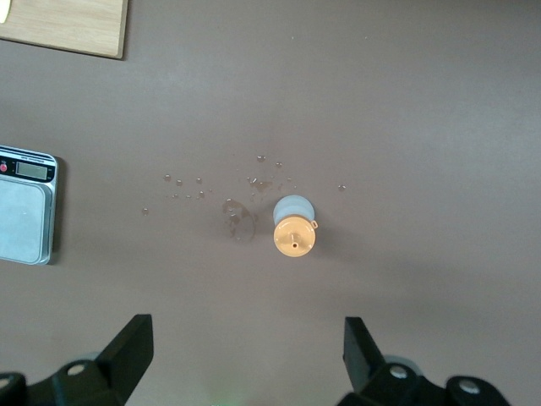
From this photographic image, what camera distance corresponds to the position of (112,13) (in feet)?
1.713

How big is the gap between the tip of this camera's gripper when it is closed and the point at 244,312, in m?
0.468

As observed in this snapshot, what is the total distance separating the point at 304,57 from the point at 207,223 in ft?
1.069

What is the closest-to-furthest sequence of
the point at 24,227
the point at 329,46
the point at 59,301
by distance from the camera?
1. the point at 329,46
2. the point at 24,227
3. the point at 59,301

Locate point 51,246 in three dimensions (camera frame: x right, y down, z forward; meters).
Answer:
(-0.413, 0.079, 0.607)

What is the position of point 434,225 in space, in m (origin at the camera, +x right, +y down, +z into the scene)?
(0.280, 0.036, 0.563)

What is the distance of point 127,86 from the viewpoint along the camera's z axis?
1.822 ft

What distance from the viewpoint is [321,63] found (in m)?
0.532

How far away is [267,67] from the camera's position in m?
0.538

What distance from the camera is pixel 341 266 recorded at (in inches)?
22.96

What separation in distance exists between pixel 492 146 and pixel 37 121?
0.783 meters

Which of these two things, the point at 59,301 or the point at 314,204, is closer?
the point at 314,204

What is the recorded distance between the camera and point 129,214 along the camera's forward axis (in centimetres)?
59.0

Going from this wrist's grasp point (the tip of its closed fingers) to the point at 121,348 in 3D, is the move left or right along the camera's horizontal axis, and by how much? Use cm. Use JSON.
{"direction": "left", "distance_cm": 4.4}

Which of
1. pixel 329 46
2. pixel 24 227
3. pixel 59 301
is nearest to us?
pixel 329 46

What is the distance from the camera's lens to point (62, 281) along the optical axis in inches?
24.33

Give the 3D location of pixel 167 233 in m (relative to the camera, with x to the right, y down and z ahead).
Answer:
(-0.190, 0.053, 0.592)

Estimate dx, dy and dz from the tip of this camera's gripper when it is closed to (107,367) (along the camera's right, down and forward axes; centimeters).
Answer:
(-4.6, -0.3, -5.1)

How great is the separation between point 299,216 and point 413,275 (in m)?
0.286

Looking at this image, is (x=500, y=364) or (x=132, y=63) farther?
(x=500, y=364)

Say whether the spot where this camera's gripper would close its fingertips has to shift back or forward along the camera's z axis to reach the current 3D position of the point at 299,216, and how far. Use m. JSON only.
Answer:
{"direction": "forward", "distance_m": 0.257}

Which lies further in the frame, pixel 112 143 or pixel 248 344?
pixel 248 344

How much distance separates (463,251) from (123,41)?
26.91 inches

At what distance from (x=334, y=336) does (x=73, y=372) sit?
1.856 feet

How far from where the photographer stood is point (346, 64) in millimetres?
531

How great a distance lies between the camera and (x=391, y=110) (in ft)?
1.763

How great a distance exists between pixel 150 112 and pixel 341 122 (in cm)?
32.6
